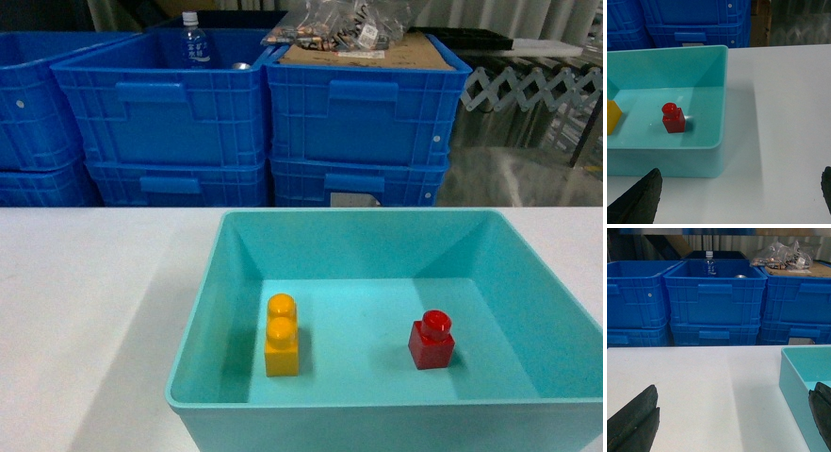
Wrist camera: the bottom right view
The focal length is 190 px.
Question: what is distance of the point at <671, 288> to the camera
Answer: ~58.3 centimeters

Question: I'm trying to tell which is farther from the camera, the blue box at <792, 382> or the point at <731, 332>.
Answer: The point at <731, 332>

Question: distance from camera to the point at <649, 361>?
Answer: ~54.4 centimeters

Question: Which of these two is further from the camera: the point at <712, 386>, the point at <702, 323>?
Answer: The point at <702, 323>

Question: What's the 3D distance the blue box at <792, 382> to the point at <671, 288>?
Answer: ~43.4 centimeters

Question: Tell me the distance from the camera to the point at <752, 397>.
Answer: ~42.2 centimeters

